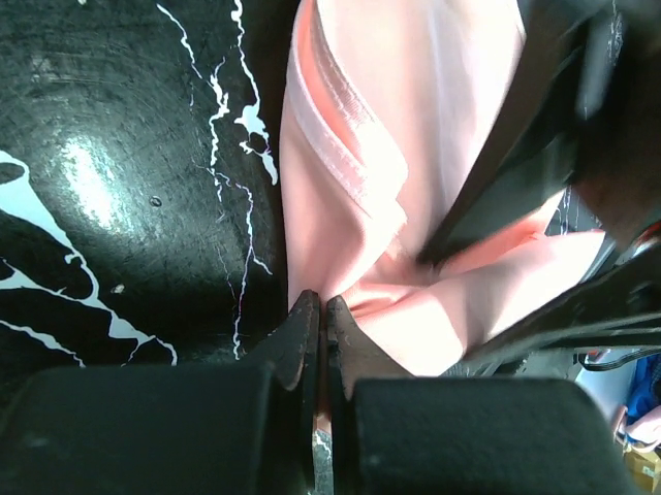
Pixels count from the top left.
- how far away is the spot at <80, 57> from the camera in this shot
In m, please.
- 0.094 m
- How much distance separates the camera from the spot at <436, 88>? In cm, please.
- 18.7 cm
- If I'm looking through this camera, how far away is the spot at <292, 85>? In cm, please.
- 12.2 cm
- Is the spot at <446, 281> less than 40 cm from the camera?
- yep
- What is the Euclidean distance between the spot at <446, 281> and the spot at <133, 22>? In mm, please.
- 146 mm
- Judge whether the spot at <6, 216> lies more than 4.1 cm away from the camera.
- yep
